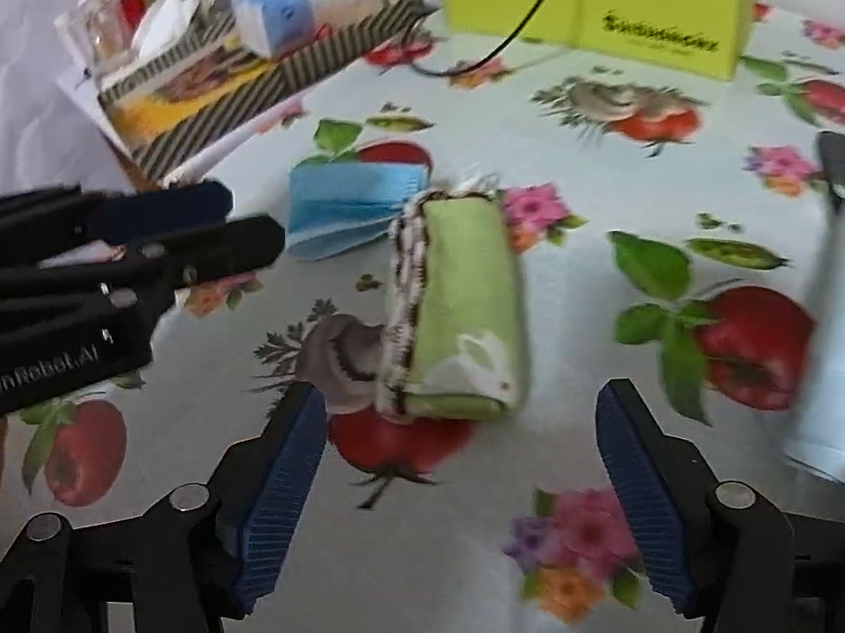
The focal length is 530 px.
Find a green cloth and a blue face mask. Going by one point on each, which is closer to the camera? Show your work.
Green cloth: pixel (470, 368), depth ≈ 19.9 cm
Blue face mask: pixel (345, 208), depth ≈ 28.5 cm
Depths: 19.9 < 28.5
Closer to the camera: green cloth
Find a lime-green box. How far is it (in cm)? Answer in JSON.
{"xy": [682, 12], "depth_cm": 34.3}
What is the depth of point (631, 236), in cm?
27.0
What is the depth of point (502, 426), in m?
0.211
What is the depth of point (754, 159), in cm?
29.5
